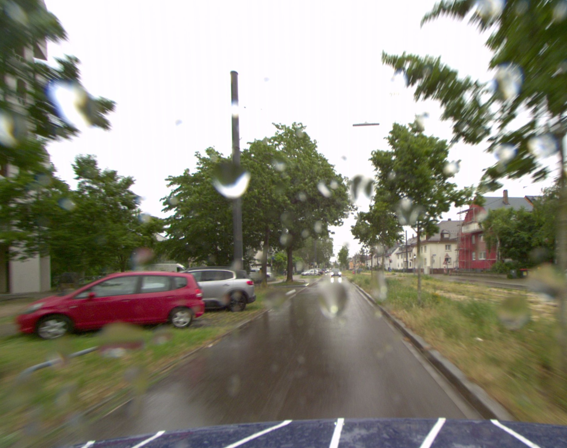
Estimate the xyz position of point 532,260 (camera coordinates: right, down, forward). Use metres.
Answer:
(28.87, 3.84, 29.63)

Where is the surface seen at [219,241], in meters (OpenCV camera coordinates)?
(-4.89, 1.56, 26.19)

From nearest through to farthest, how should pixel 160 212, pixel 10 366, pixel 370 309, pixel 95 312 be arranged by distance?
1. pixel 10 366
2. pixel 95 312
3. pixel 370 309
4. pixel 160 212

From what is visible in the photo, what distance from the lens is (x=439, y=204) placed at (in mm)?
8229

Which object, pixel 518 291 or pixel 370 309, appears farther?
pixel 518 291

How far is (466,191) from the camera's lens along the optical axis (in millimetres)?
8016

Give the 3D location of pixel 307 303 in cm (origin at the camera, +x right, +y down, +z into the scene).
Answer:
(125, 386, 1430)

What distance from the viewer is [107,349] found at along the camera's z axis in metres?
6.03

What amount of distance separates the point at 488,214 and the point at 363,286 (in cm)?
2753

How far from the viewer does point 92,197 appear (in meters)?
15.7

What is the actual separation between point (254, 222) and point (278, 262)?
42.9 m

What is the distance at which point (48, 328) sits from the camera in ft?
23.9

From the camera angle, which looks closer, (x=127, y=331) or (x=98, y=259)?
(x=127, y=331)

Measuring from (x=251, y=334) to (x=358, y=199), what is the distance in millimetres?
23609

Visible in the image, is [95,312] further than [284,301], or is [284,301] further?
[284,301]

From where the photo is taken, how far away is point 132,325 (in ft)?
25.7

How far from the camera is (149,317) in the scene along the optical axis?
26.2 ft

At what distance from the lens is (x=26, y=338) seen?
7.12 meters

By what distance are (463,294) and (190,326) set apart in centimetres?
1434

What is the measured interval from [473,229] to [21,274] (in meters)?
48.5

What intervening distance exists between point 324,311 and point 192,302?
193 inches

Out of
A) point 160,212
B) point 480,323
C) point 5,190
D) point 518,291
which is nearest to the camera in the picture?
point 480,323

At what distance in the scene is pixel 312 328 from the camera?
26.5 feet
